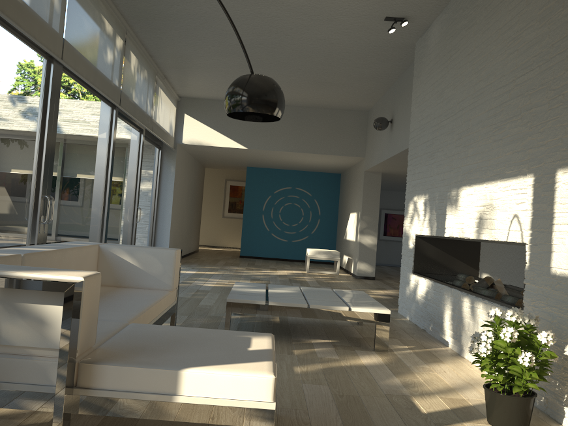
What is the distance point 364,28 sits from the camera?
6198 millimetres

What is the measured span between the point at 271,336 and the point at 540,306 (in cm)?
157

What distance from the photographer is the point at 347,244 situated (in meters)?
12.1

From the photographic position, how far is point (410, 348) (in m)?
4.53

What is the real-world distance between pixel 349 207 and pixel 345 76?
4304 mm

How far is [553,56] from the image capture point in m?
3.27

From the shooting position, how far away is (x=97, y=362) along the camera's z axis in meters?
1.98

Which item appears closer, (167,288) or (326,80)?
(167,288)

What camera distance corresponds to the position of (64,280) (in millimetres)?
1932

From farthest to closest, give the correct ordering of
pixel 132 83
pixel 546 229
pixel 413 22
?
pixel 132 83, pixel 413 22, pixel 546 229

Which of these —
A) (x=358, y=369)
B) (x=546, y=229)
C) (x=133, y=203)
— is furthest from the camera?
(x=133, y=203)

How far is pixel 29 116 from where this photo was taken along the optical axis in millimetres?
4320

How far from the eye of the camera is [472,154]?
14.6 feet

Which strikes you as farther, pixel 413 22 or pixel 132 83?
pixel 132 83

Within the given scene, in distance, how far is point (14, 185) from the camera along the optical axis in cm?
416

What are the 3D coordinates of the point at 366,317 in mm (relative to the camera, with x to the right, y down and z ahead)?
(609, 773, 4328)

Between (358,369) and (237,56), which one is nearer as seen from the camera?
(358,369)

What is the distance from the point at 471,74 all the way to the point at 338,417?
120 inches

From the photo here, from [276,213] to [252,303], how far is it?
31.6ft

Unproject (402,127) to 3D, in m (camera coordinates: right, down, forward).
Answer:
(1.57, -1.13, 7.66)

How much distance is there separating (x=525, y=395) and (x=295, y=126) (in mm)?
8163

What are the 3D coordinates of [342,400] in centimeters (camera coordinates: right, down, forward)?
(30, 97, 302)

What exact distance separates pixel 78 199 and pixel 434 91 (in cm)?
364
